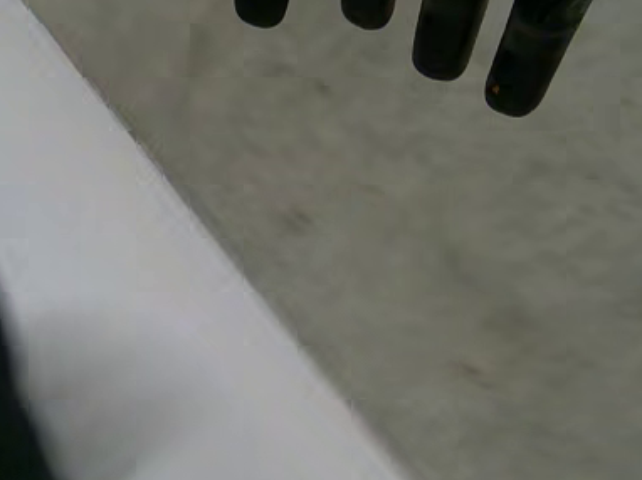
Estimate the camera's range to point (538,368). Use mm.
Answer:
Depth: 586mm.
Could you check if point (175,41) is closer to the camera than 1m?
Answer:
Yep
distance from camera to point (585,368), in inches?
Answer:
I'd say 22.8in.
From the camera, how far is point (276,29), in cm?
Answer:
It's roughly 60.1cm from the lens.
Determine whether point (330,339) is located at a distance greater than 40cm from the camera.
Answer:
Yep
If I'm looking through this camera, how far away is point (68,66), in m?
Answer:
Its depth is about 0.622m.
